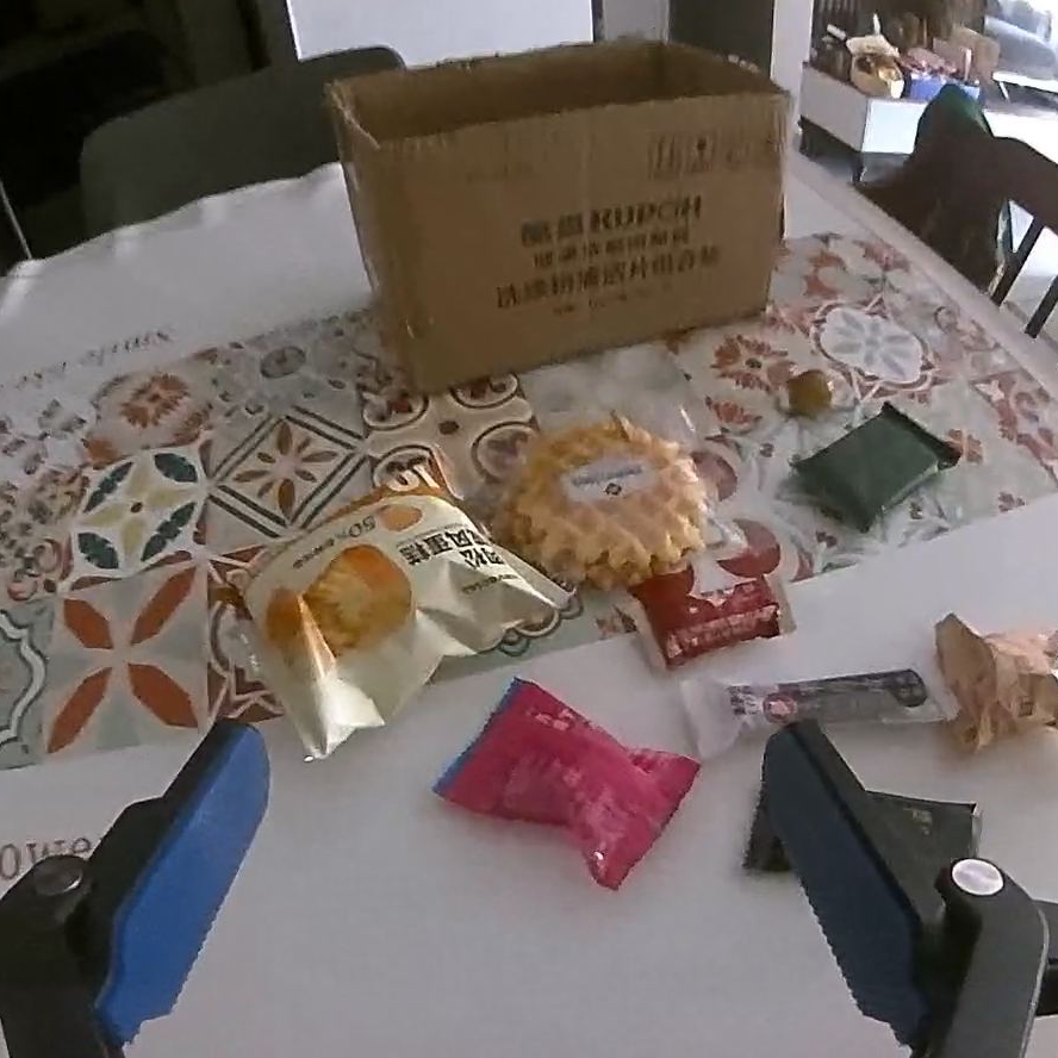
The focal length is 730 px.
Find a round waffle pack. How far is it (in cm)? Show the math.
Pixel: (611, 497)
Opposite edges: (520, 463), (700, 551)
Span in the image = √((700 − 520)² + (551 − 463)²) = 200 px
True span ≈ 8.9 cm
Depth = focal length × true span ÷ span in the image = 730 × 8.9 ÷ 200 = 32.5 cm
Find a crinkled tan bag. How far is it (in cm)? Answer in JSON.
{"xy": [1022, 682], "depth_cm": 23.0}
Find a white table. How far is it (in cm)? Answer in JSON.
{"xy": [473, 1057], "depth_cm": 19.7}
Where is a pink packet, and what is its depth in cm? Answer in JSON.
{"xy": [570, 778], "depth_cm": 23.8}
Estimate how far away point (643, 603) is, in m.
0.299
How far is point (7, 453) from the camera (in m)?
0.416
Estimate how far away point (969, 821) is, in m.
0.221
